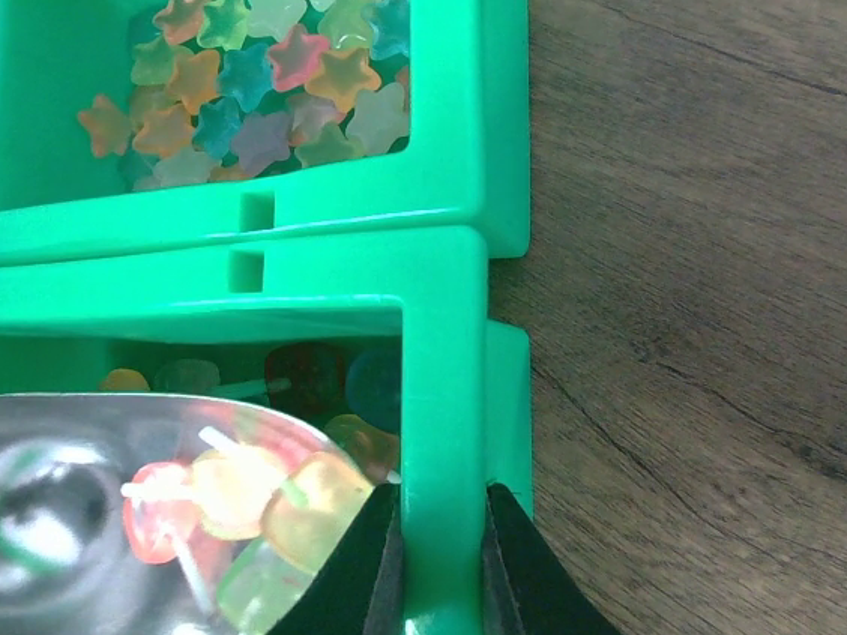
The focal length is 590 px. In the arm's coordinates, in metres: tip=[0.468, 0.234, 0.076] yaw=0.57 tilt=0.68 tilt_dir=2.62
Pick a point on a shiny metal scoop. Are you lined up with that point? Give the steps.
Shiny metal scoop: pixel (50, 584)
Where the gripper would land if lowered vertically: (439, 517)
Offset right in the image ≈ -0.096 m
Offset up in the image ≈ -0.024 m
Image right, in the arm's axes = (cos(yaw), sin(yaw)) = (cos(0.57), sin(0.57)) = (0.842, 0.540)
Image up, in the arm's axes = (-sin(yaw), cos(yaw)) = (-0.540, 0.842)
Move = offset right × image right + offset up × image up = -0.096 × (0.842, 0.540) + (-0.024) × (-0.540, 0.842) = (-0.068, -0.072) m
Goal = tip + move = (0.468, 0.234) + (-0.068, -0.072) = (0.400, 0.162) m
Distance to move = √((-0.068)² + (-0.072)²) = 0.099 m
Lined up (within 0.02 m)? 0.099 ≥ 0.02, so no
